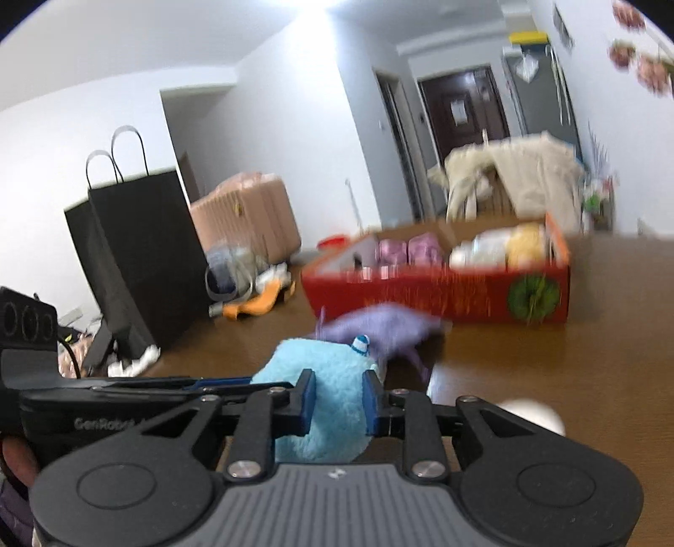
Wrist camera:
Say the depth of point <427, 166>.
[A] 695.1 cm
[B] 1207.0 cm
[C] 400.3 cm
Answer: [C]
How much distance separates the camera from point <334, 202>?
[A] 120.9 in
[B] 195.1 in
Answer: [A]
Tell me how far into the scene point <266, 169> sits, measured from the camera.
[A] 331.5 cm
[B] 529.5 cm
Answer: [A]
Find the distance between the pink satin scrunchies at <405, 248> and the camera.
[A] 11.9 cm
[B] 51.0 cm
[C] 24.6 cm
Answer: [B]
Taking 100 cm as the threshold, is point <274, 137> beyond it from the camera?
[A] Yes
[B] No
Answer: [A]
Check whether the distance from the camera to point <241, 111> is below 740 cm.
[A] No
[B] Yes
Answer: [B]
